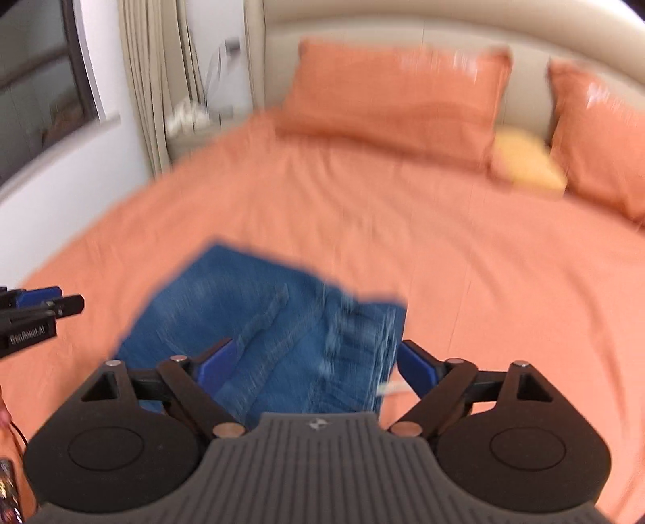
Between the jeans @ [275, 323] and the spot at [450, 114], which is at greater depth? Don't guess: give "n/a" if it isn't shown.
The spot at [450, 114]
